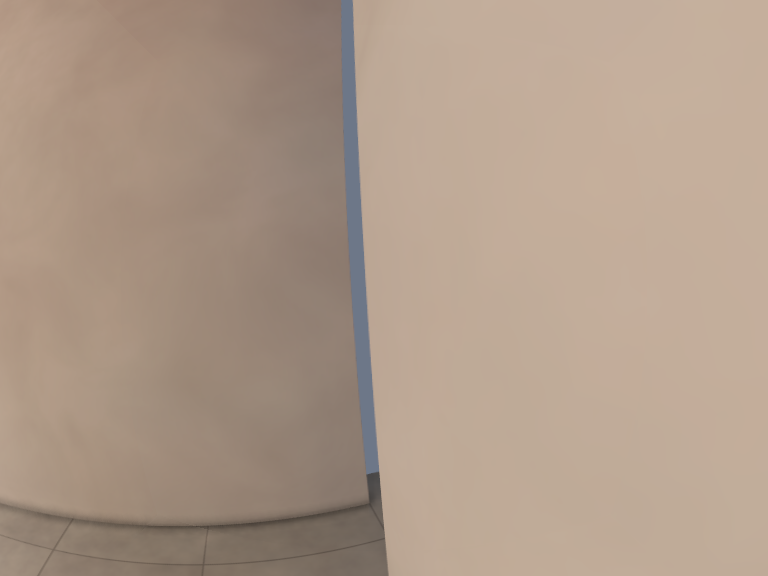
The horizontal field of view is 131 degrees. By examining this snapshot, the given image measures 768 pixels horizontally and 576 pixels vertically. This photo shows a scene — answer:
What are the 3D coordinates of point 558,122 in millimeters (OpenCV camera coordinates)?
(57, -54, 90)

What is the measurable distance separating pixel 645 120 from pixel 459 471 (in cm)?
18.0

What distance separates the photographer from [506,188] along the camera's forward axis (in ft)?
0.39

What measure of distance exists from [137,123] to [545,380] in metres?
0.90

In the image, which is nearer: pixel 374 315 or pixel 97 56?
pixel 374 315

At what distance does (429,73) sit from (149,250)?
69.7cm

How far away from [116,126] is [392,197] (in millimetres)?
787

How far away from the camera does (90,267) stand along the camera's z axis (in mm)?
551

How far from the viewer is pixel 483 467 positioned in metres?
0.14

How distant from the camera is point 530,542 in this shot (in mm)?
106

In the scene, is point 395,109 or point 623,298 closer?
point 623,298

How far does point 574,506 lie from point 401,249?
17.8 cm

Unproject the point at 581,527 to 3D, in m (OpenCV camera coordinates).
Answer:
(0.070, 0.085, 0.083)

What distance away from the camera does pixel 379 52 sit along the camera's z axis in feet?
0.75

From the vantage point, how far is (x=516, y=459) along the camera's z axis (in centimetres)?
12.0

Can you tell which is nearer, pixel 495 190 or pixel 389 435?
pixel 495 190

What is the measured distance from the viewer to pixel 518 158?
111mm

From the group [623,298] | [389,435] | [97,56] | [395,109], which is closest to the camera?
[623,298]

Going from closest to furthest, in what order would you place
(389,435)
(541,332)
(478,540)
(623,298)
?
(623,298) → (541,332) → (478,540) → (389,435)

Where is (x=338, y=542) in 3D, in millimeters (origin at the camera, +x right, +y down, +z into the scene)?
(-108, 604, 631)

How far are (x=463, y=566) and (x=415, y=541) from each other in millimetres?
88

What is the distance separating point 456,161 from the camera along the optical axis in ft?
0.49

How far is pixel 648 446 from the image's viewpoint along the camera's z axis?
6.5cm
